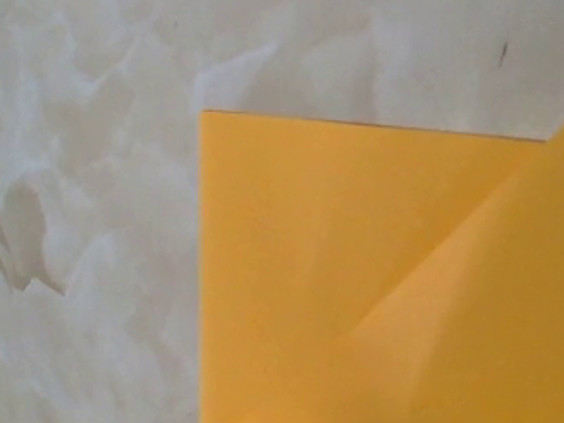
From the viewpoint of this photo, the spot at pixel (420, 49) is 7.4 cm away.
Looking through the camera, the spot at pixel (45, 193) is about 16.0 cm away.
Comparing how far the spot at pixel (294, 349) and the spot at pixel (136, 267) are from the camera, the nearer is the spot at pixel (294, 349).
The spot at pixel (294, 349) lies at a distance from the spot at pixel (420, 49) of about 4.5 cm.
